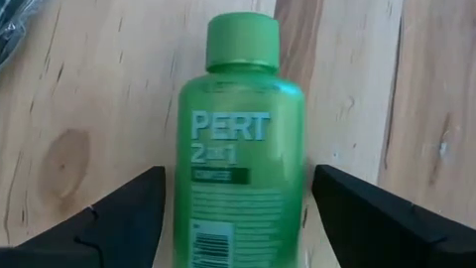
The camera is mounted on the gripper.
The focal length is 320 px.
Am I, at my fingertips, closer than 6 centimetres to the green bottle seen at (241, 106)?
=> yes
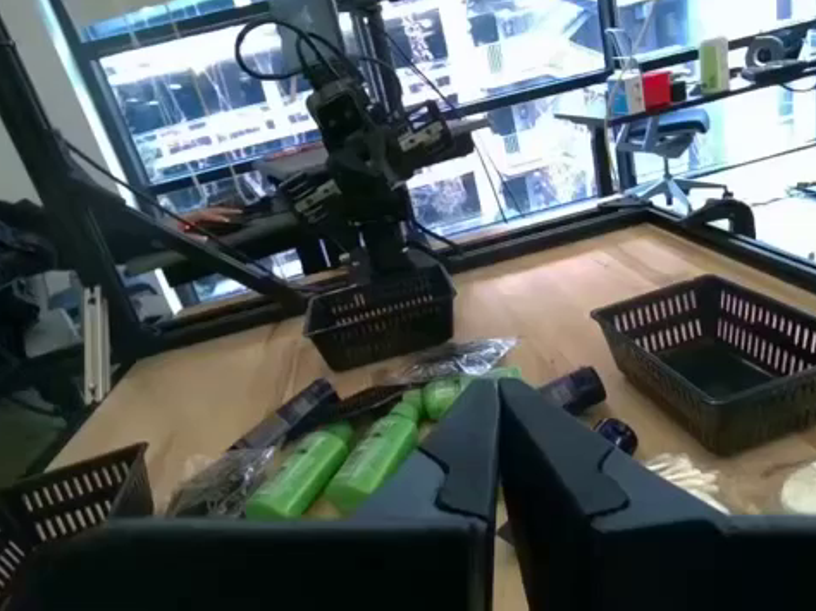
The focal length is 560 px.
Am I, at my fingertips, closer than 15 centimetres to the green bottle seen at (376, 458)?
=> no
